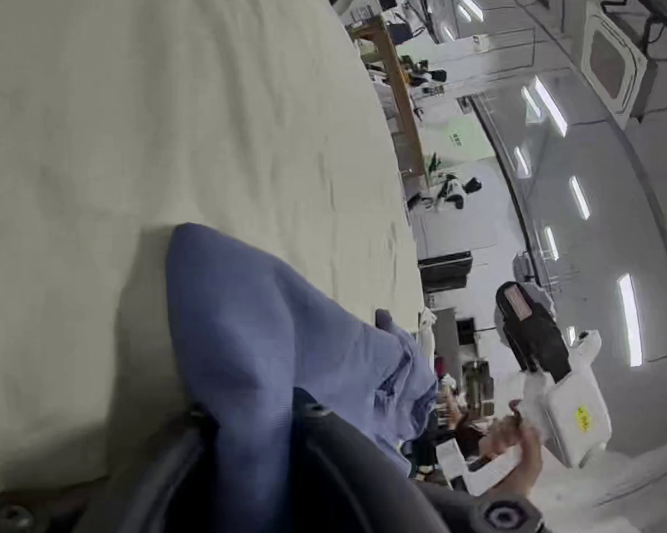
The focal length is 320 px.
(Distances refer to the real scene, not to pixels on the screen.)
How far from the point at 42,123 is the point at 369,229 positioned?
0.412 metres

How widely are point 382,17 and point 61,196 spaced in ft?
5.799

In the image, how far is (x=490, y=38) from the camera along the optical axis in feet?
17.646

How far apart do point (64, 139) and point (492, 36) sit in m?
8.153

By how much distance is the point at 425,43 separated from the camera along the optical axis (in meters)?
5.837

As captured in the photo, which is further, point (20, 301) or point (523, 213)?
point (523, 213)

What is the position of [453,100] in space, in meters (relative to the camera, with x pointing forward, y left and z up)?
(6.443, -2.930, 3.651)

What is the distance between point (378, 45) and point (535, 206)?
20.666 feet

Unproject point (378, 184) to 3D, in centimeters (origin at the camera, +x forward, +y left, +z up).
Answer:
(60.7, -9.0, 15.7)

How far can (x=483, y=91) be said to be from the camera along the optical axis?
6210 mm

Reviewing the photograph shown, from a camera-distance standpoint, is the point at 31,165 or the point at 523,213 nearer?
the point at 31,165

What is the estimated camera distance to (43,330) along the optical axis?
0.052 m

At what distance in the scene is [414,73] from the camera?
4.079 metres

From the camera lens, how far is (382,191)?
25.10 inches

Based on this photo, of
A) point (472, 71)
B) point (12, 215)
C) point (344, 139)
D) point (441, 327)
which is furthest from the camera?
point (472, 71)

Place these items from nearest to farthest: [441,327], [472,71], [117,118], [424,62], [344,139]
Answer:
1. [117,118]
2. [344,139]
3. [441,327]
4. [424,62]
5. [472,71]

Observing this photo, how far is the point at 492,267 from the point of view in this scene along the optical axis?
6.354 meters

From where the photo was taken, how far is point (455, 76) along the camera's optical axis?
5.934 meters

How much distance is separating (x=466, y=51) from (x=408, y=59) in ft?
6.655

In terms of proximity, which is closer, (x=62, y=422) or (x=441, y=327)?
(x=62, y=422)

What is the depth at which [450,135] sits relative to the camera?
5234 millimetres

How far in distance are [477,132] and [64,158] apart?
6180 millimetres

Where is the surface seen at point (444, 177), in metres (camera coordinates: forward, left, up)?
(4.405, -1.656, 1.247)
